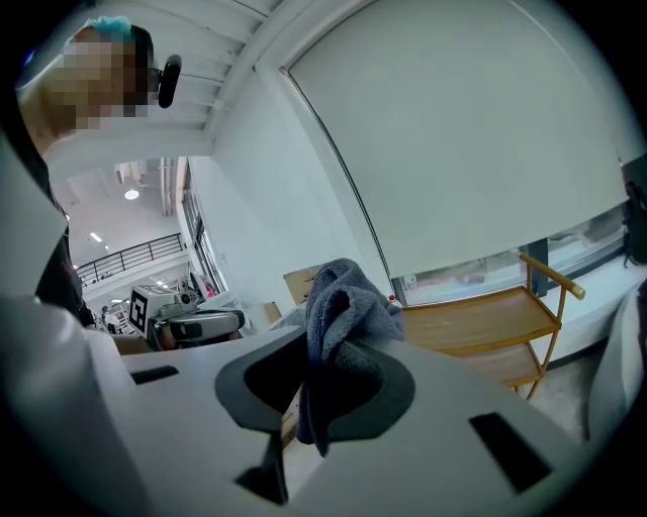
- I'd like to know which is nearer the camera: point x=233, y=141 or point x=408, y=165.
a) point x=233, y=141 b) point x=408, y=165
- b
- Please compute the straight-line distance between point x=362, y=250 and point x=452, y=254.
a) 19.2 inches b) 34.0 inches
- a
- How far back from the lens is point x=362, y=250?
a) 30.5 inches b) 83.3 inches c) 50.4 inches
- a
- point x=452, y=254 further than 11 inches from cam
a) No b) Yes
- b
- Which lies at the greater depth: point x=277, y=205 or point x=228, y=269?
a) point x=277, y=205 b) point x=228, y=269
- b
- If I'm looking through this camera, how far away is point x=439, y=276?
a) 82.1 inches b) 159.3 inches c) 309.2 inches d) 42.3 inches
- d
